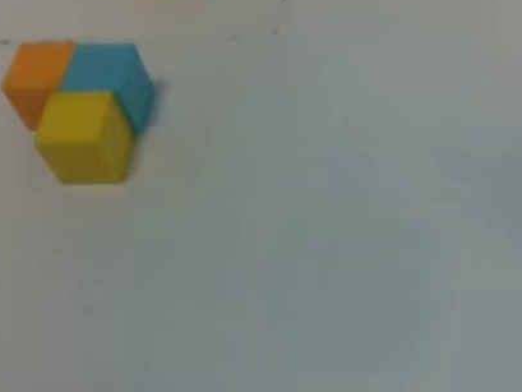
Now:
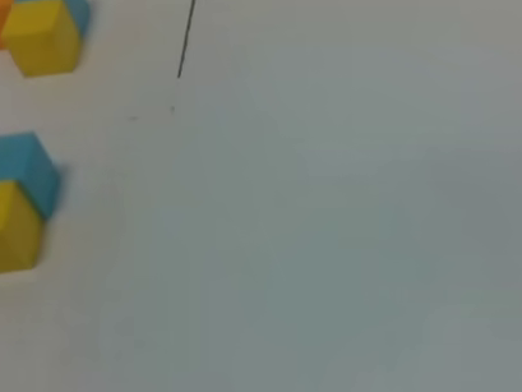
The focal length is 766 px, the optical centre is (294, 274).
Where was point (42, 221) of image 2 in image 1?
[134, 135]
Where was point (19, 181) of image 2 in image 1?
[116, 94]
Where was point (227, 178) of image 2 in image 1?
[324, 111]
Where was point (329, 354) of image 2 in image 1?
[411, 309]
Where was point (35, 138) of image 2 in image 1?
[134, 50]
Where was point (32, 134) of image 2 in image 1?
[132, 46]
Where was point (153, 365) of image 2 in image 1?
[231, 297]
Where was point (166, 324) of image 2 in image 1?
[248, 257]
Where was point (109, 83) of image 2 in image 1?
out of view
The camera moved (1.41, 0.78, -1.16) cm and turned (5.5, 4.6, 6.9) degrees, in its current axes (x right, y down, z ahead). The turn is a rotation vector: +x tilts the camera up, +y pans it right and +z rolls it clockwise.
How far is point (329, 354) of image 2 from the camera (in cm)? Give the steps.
Same point in image 1: (411, 309)
Lens distortion: small
With the camera's turn undone = (411, 309) rotated by (-5.5, -4.6, -6.9) degrees = (357, 372)
Shift in x = 357 - 329 = 28 px
Pixels from centre = 357 - 294 = 63 px
Depth = (focal length * move right - pixels from centre * move ahead) / shift = (766 * 1.41 - 63 * (-1.16)) / 28 = (1080.06 - (-73.08)) / 28 = 1153.14 / 28 = 41.2 cm
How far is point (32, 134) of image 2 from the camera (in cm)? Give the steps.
Same point in image 1: (132, 46)
Lens distortion: small
With the camera's turn undone = (132, 46) rotated by (-5.5, -4.6, -6.9) degrees = (49, 144)
Shift in x = 49 - 32 = 17 px
Pixels from centre = 49 - 294 = -245 px
Depth = (focal length * move right - pixels from centre * move ahead) / shift = (766 * 1.41 - (-245) * (-1.16)) / 17 = (1080.06 - 284.2) / 17 = 795.86 / 17 = 46.8 cm
